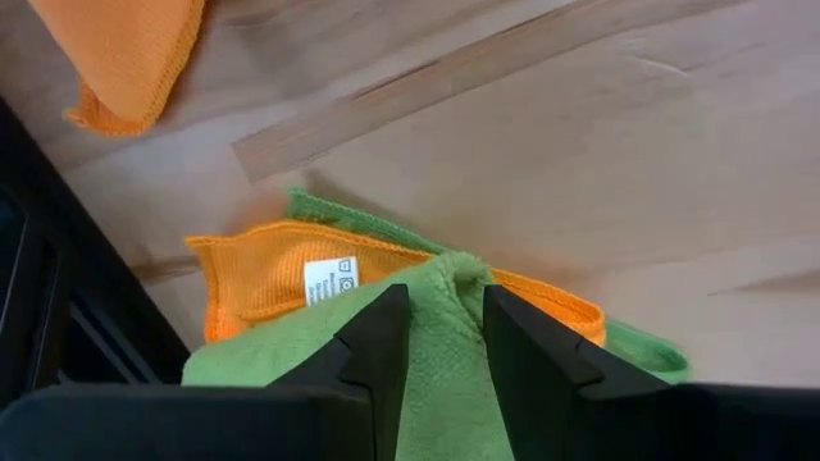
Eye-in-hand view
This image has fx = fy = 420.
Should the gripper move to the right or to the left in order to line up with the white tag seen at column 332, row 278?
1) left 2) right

1)

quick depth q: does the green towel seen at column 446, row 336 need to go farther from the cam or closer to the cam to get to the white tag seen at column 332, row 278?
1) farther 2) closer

1)

